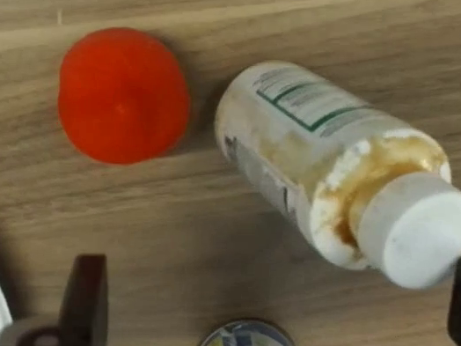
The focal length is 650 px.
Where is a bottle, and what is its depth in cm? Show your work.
Location: (350, 171)
Edges: (294, 224), (399, 119)
Size in the image = sqrt((399 - 294)^2 + (224 - 119)^2) = 148 px
Physical size: about 3.7 cm
Distance from the camera = focal length * physical size / size in the image = 650 * 3.7 / 148 = 16.2 cm
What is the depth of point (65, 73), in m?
0.203
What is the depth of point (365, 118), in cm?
16.7
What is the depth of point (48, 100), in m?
0.239
